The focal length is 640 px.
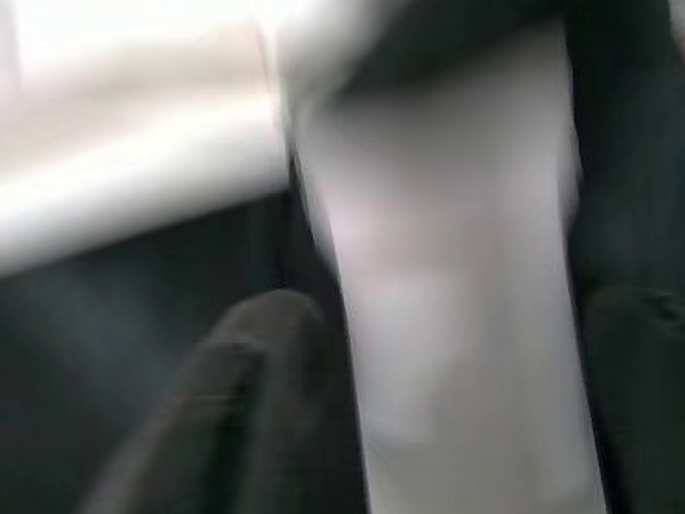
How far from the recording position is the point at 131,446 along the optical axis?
0.07 meters

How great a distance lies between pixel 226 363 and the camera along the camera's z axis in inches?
2.83

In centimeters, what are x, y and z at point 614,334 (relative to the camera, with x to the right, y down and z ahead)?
(3.8, 1.1, 8.6)

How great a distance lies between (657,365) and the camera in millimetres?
74

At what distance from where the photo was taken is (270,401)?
0.07 metres

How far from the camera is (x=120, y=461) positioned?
0.211ft

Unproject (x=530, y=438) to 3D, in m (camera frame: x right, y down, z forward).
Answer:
(0.029, 0.028, 0.096)

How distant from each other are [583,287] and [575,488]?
3.1 cm

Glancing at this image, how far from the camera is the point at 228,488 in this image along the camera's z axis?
0.07m

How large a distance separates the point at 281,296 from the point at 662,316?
52 millimetres

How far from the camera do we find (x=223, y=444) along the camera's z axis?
6.6cm

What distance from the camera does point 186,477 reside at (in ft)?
0.20

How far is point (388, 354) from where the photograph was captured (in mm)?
105

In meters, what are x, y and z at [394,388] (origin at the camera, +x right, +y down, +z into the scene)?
(0.009, 0.021, 0.103)

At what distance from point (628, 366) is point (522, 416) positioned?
0.02m
